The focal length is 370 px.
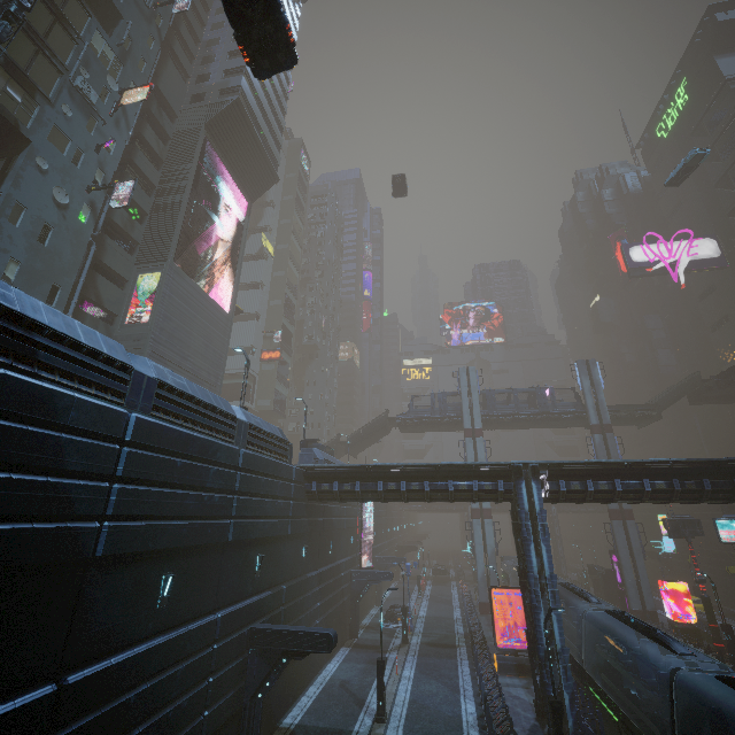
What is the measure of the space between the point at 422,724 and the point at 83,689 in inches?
647

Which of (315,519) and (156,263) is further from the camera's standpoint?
(156,263)

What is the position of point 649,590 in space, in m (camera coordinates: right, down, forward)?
(27.24, 21.58, 35.50)

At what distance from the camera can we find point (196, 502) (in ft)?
41.3

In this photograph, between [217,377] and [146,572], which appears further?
[217,377]

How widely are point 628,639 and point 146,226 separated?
134ft

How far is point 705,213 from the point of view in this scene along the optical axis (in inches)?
2431

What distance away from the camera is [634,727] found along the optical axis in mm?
13797

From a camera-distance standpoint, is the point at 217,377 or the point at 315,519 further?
the point at 217,377

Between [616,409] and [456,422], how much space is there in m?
18.2

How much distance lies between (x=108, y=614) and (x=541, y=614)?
59.3 ft

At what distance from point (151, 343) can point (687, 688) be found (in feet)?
102

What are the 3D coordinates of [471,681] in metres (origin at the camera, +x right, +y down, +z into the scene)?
(6.33, 19.14, 22.39)

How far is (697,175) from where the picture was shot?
63000 mm

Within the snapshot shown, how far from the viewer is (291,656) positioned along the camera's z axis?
1494 cm

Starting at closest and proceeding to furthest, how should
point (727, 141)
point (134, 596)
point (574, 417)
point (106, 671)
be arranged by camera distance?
point (106, 671), point (134, 596), point (574, 417), point (727, 141)

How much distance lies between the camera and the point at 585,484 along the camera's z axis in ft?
63.7

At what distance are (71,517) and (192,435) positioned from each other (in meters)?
4.38

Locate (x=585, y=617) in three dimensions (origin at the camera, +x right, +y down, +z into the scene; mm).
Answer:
(11326, 12999, 19125)

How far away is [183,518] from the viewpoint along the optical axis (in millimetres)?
12180

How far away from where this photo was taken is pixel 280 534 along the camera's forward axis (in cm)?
1878

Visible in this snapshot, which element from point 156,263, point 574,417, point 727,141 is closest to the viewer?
point 156,263

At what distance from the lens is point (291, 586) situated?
19.6 metres
